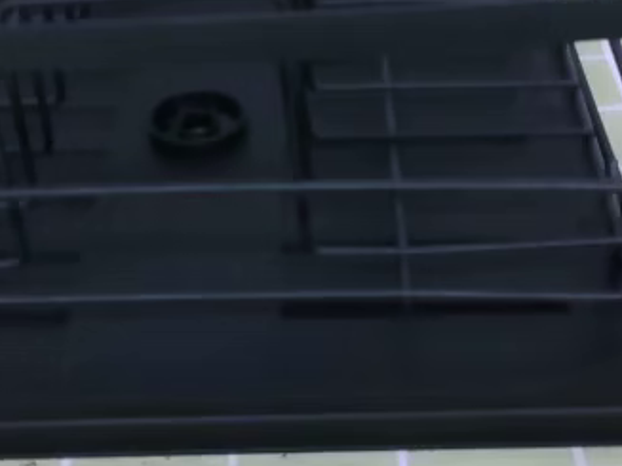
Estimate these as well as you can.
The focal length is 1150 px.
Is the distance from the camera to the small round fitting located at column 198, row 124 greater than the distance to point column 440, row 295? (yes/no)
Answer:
yes
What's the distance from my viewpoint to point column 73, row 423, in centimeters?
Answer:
Its depth is about 31.9 centimeters.
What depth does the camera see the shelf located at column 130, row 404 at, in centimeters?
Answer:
The camera is 32.3 centimeters from the shelf located at column 130, row 404.
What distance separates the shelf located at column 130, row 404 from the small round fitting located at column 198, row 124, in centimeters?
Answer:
My estimate is 14.1 centimeters.
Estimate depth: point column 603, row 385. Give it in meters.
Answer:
The camera is 0.326 meters from point column 603, row 385.
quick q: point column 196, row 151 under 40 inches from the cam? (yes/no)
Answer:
yes
